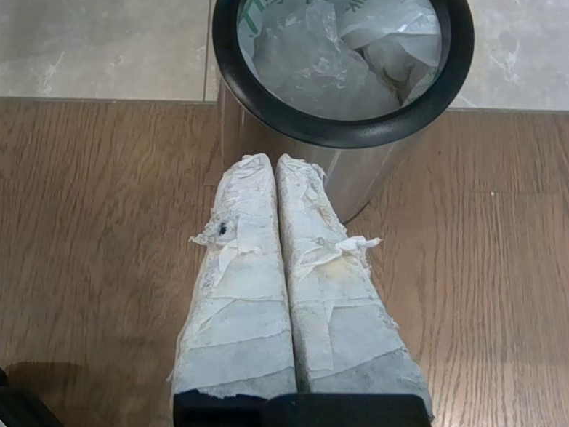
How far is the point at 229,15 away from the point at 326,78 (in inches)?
4.56

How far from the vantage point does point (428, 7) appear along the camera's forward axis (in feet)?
1.345

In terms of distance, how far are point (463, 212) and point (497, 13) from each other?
13.90 inches

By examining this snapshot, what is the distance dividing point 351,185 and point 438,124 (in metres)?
0.359

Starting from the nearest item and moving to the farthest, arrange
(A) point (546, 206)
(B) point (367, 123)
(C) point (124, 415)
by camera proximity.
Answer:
(B) point (367, 123) < (C) point (124, 415) < (A) point (546, 206)

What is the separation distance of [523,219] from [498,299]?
0.126 metres

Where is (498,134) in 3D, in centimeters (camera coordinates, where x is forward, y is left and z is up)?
(74.9, -32.2, 12.1)

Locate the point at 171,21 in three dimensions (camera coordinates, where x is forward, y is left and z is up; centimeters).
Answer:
(74.4, 18.6, 31.5)

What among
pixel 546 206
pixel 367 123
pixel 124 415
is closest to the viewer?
pixel 367 123

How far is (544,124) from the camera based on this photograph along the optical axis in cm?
76.2

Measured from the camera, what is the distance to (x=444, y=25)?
15.77 inches

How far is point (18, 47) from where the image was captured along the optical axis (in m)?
0.715

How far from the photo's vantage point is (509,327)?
2.235ft

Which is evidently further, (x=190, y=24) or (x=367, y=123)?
(x=190, y=24)

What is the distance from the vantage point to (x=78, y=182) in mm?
668

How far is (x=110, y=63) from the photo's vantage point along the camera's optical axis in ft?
2.356

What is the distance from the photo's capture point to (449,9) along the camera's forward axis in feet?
1.302

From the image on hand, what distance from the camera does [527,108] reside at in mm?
765

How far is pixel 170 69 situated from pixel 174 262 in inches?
12.02

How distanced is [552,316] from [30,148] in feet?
2.590

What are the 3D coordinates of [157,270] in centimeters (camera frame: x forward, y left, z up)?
(64.7, 17.9, -8.0)

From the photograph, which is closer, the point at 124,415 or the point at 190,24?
the point at 124,415
